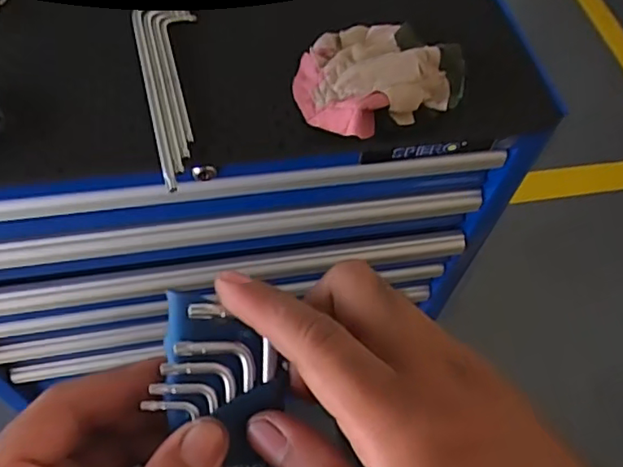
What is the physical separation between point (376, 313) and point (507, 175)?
462 millimetres

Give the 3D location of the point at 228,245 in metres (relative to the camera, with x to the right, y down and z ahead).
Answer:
(-0.108, 0.015, 0.758)

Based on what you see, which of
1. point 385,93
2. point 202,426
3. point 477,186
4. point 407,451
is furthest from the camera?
point 477,186

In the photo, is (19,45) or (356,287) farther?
(19,45)

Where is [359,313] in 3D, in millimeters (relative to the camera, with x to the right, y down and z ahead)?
(16, 27, 197)

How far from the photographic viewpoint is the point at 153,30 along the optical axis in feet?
1.847

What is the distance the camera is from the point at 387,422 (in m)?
0.174

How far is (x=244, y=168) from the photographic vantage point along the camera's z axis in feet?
1.713

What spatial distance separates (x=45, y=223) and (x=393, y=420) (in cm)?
54.0

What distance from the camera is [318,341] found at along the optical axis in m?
0.183

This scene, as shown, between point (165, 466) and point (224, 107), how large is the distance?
390 millimetres

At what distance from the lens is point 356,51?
556 millimetres

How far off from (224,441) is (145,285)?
607mm

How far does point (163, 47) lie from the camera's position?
0.551m

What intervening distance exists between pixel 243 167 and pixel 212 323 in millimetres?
327

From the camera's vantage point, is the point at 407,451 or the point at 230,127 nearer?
the point at 407,451

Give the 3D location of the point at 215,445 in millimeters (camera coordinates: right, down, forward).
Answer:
(-32, 71, 195)

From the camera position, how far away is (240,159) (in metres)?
0.506

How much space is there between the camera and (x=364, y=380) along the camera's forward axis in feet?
0.584

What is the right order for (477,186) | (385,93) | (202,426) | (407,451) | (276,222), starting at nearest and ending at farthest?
(407,451), (202,426), (385,93), (477,186), (276,222)

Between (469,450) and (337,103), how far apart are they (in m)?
0.376

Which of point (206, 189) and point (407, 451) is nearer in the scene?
point (407, 451)

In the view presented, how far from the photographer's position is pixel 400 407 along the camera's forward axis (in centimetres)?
17.4
